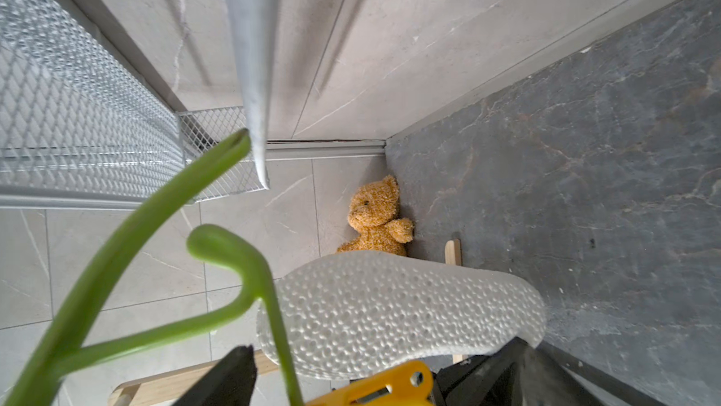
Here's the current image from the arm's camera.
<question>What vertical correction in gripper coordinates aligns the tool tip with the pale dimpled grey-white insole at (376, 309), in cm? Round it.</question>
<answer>Down 8cm.</answer>
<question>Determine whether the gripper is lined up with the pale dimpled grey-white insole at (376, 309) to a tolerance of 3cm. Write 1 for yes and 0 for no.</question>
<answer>0</answer>
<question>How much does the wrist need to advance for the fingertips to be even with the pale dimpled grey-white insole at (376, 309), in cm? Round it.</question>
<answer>~9cm.</answer>
